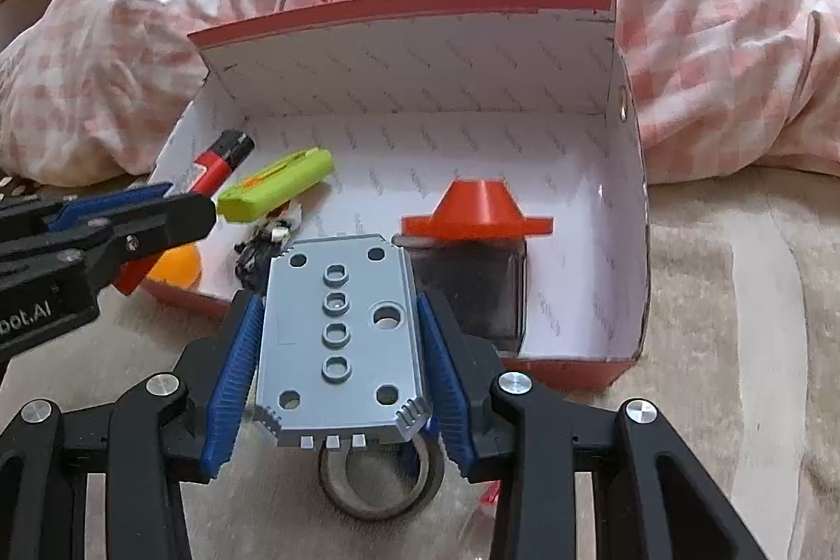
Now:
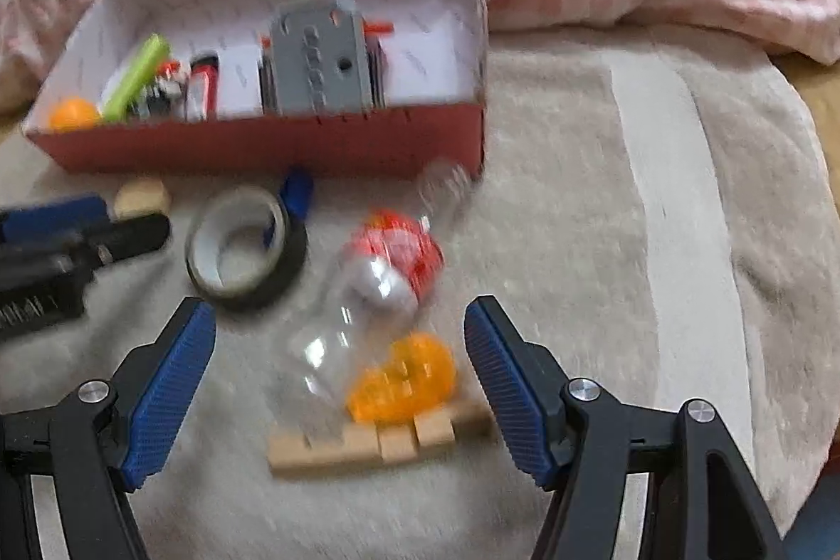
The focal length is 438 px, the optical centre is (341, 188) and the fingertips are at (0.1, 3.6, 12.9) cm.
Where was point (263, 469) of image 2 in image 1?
out of view
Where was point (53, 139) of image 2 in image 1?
[149, 281]
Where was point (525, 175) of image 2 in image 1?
[647, 385]
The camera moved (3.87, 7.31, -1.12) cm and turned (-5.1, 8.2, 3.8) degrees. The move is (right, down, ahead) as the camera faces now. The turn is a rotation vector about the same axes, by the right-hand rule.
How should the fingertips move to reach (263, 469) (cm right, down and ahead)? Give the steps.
In image 1: out of view, so can't triangulate
Estimated depth: about 11.7 cm
Right of the camera: about -2.5 cm
Down from the camera: about 8.9 cm
From the fingertips = (right, down, depth) - fingertips = (-2.5, 8.9, 11.7) - (0.1, 3.6, 12.9) = (-2.6, 5.3, -1.2) cm
If I closed now, would that point be between the fingertips? no
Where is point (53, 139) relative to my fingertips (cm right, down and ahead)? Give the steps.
In image 1: (149, 281)
Lens distortion: too large to triangulate
Estimated depth: about 22.9 cm
Right of the camera: about -18.0 cm
Down from the camera: about -3.1 cm
From the fingertips = (right, down, depth) - fingertips = (-18.0, -3.1, 22.9) - (0.1, 3.6, 12.9) = (-18.1, -6.7, 10.0) cm
If I closed now, would that point be between the fingertips? no
